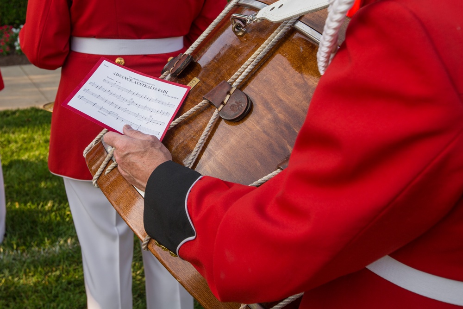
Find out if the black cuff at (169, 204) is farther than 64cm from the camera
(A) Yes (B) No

(A) Yes

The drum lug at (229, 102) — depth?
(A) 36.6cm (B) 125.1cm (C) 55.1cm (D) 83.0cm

(B) 125.1cm

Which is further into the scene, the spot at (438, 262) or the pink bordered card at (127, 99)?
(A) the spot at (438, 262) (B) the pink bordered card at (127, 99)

(B) the pink bordered card at (127, 99)

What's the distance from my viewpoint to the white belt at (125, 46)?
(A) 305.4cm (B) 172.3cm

(B) 172.3cm

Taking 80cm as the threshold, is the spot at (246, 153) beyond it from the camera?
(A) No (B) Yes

(B) Yes

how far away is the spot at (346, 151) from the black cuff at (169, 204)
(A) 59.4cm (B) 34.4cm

(B) 34.4cm

